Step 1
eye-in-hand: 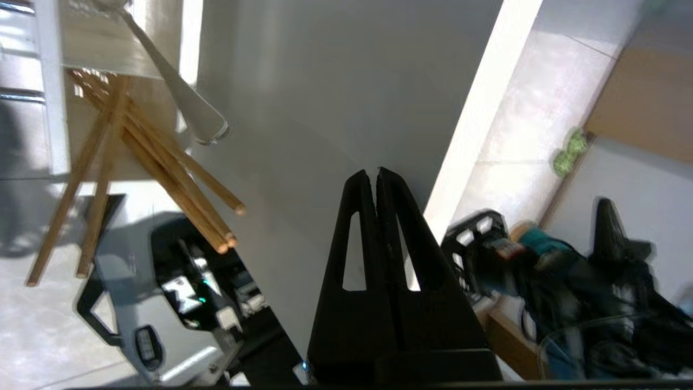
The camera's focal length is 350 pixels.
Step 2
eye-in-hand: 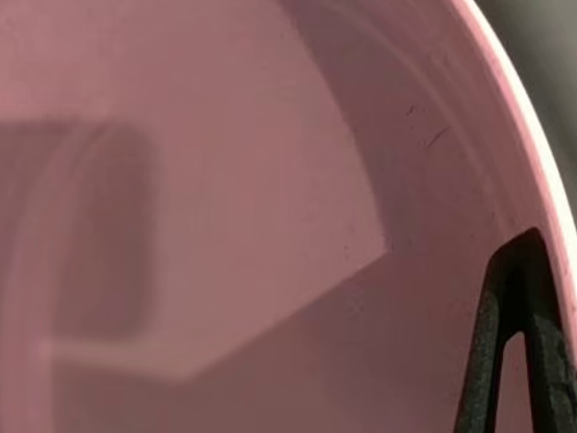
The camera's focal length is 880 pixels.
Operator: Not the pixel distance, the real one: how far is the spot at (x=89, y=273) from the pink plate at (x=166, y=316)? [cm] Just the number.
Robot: 2.3
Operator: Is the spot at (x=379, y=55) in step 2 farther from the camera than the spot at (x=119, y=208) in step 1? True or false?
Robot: false
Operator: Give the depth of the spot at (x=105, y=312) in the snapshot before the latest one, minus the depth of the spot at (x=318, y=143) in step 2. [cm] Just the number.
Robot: 52.6
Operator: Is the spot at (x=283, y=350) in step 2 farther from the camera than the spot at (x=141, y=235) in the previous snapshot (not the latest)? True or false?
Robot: false
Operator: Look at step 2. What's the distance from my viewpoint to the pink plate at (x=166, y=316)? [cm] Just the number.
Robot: 20.1
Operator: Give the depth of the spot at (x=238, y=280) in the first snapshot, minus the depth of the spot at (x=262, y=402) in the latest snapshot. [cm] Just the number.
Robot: 63.7
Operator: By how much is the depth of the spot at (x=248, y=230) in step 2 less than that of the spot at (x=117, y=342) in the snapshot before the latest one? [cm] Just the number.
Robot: 54.6
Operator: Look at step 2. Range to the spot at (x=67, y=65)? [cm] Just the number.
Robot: 20.7
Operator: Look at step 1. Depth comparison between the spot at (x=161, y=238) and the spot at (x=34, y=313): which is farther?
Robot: spot at (x=34, y=313)
